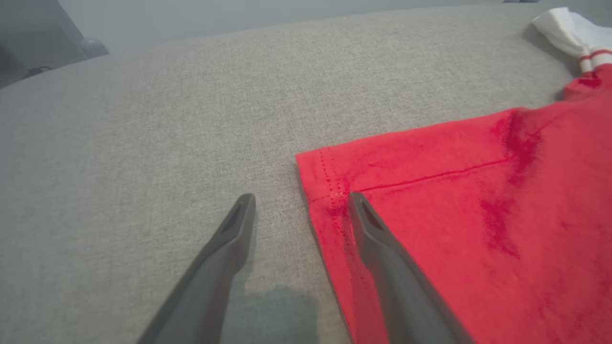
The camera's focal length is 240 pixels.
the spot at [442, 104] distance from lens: 6.7 inches
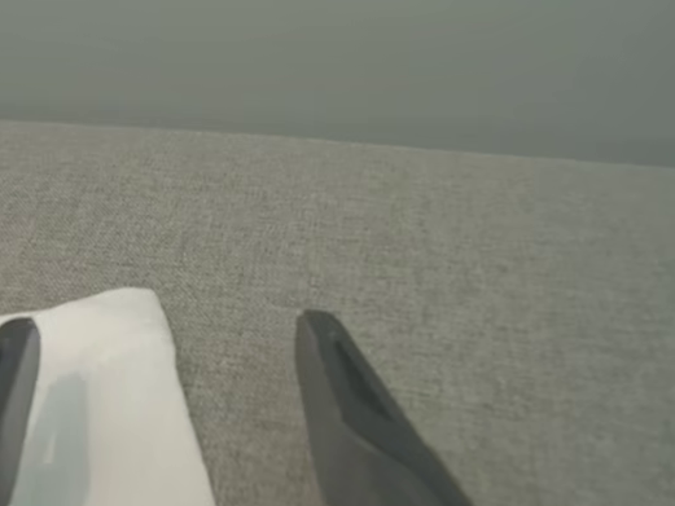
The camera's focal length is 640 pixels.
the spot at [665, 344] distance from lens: 6.4 inches
